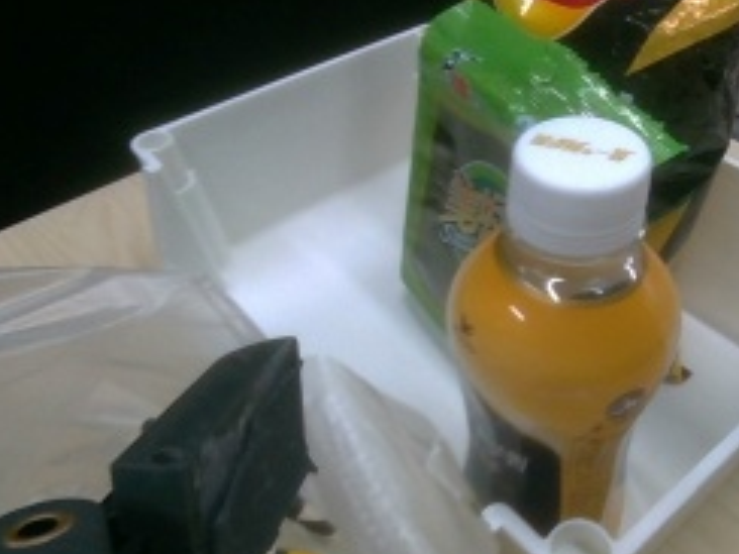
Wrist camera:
(1) Which direction, left or right, would a camera pan that heads toward the bottle seen at (561, 313)?
A) right
B) left
Solution: A)
(2) Picture a shutter sliding up over the image from the bottom. Which gets covered first: the white cap seen at (579, 158) or the bottle seen at (561, 313)?
A) the white cap
B) the bottle
Solution: B)
(3) To move the bottle seen at (561, 313) away from the middle of the image, do I slide it left or right?
A) right
B) left
Solution: A)
